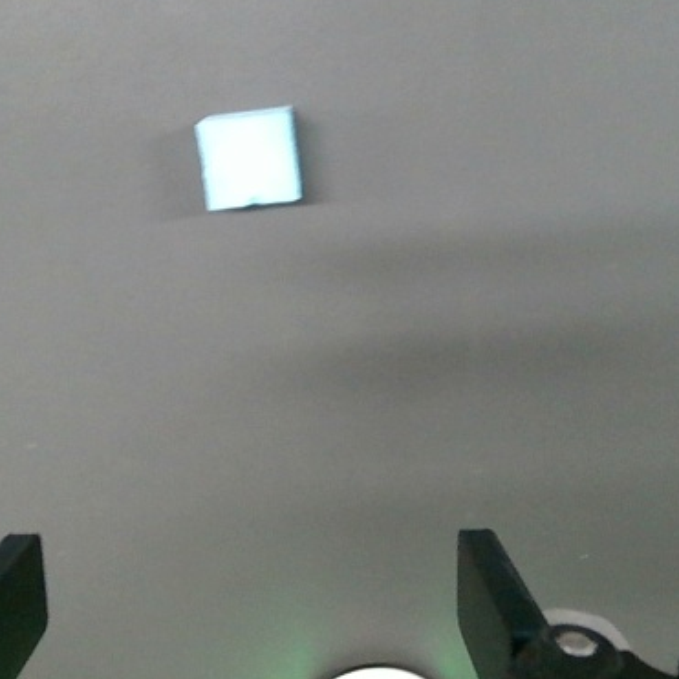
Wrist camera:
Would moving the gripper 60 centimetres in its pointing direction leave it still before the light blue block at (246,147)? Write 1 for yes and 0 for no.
0
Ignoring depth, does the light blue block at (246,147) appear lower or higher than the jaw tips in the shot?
higher
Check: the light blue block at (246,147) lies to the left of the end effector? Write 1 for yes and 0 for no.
1
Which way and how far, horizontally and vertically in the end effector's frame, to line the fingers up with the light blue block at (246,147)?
2.5 centimetres left; 14.3 centimetres up
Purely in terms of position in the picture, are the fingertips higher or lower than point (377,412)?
lower
